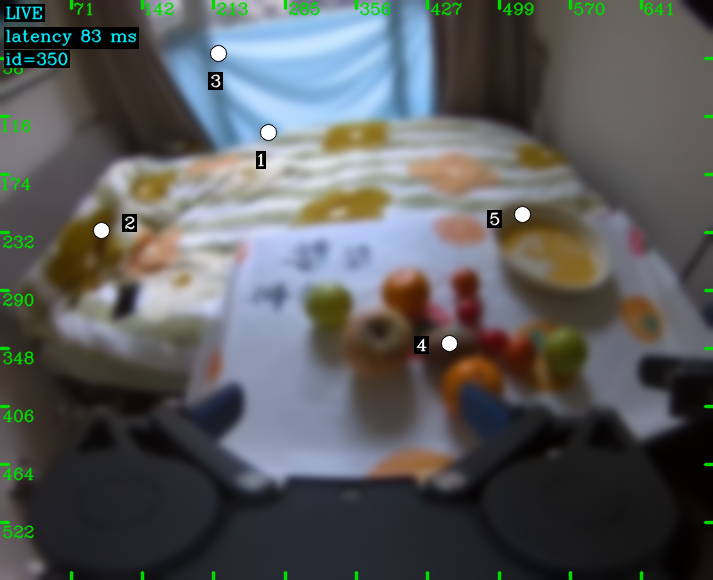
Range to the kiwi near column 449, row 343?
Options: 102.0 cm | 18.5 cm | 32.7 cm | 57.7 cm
32.7 cm
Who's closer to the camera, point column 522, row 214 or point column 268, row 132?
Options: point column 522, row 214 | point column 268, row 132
point column 522, row 214
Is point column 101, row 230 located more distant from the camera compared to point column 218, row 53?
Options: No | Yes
No
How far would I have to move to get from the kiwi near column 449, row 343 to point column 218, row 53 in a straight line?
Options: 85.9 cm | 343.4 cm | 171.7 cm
171.7 cm
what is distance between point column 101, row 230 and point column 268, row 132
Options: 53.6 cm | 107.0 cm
107.0 cm
